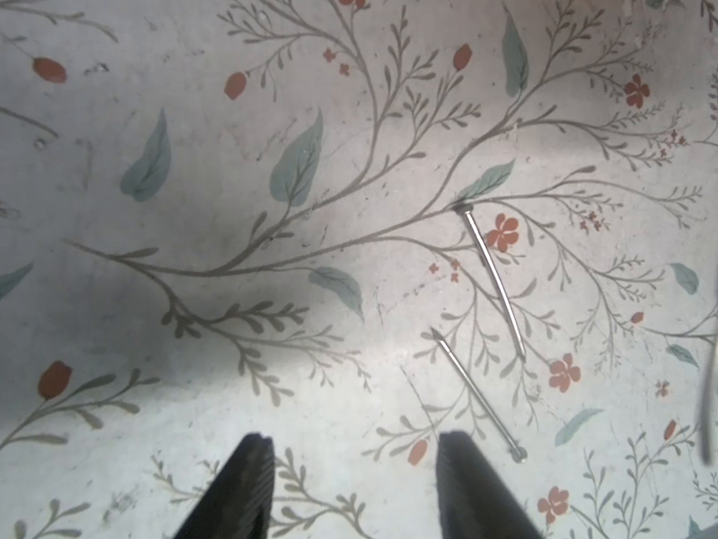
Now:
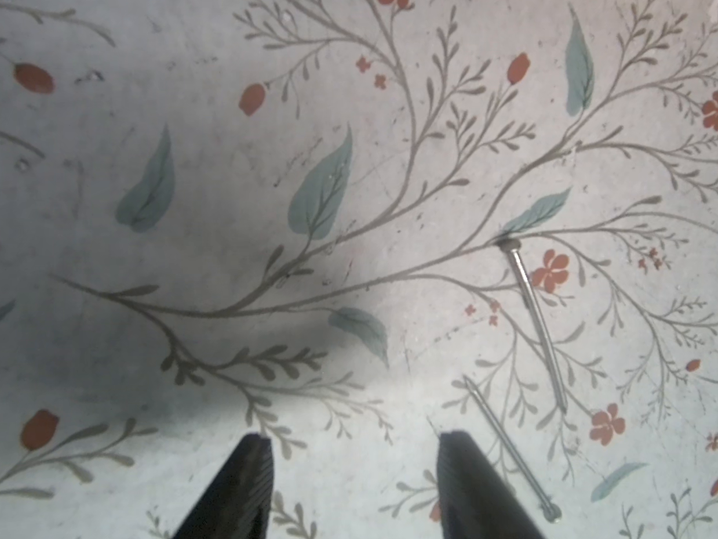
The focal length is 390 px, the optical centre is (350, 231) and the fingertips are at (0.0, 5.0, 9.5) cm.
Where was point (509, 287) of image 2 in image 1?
[466, 247]
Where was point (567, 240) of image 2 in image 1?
[515, 205]
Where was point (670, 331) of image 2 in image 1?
[614, 286]
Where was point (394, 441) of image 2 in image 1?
[373, 389]
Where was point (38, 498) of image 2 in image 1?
[54, 444]
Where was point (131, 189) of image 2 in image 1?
[133, 164]
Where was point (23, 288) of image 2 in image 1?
[40, 251]
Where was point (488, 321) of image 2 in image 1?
[450, 278]
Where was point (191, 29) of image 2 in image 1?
[182, 28]
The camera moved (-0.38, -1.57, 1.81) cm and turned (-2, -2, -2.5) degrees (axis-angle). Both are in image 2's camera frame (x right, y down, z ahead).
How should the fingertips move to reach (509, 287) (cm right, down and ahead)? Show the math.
In image 1: (466, 247)
Lens distortion: small
Corrected for the turn = (466, 247) rotated by (2, 2, 2.5) degrees = (480, 239)
Parallax in y = 239 - 287 = -48 px
Pixels from centre = 239 - 231 = 8 px
Depth = (focal length * move down - pixels from centre * move ahead) / parallax = (390 * (-1.57) - 8 * 1.81) / (-48) = (-612.3 - 14.48) / (-48) = -626.78 / (-48) = 13.1 cm
Right of the camera ~ 5.3 cm
Down from the camera ~ 1.7 cm
From the fingertips = (right, down, depth) - fingertips = (5.3, 1.7, 13.1) - (0.0, 5.0, 9.5) = (5.3, -3.3, 3.6) cm
Would closing now pinch that exact spot? no
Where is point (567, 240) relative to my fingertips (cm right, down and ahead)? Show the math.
In image 1: (515, 205)
Lens distortion: small
Corrected for the turn = (515, 205) rotated by (2, 2, 2.5) degrees = (533, 198)
Parallax in y = 198 - 240 = -42 px
Pixels from centre = 198 - 231 = -33 px
Depth = (focal length * move down - pixels from centre * move ahead) / parallax = (390 * (-1.57) - (-33) * 1.81) / (-42) = (-612.3 - (-59.73)) / (-42) = -552.57 / (-42) = 13.2 cm
Right of the camera = (x - centre x) * depth / focal length = (567 - 350) * 13.2 / 390 = 7.3 cm
Down from the camera = (y - centre y) * depth / focal length = (240 - 231) * 13.2 / 390 = 0.3 cm
From the fingertips = (right, down, depth) - fingertips = (7.3, 0.3, 13.2) - (0.0, 5.0, 9.5) = (7.3, -4.7, 3.7) cm
Would closing now pinch that exact spot? no
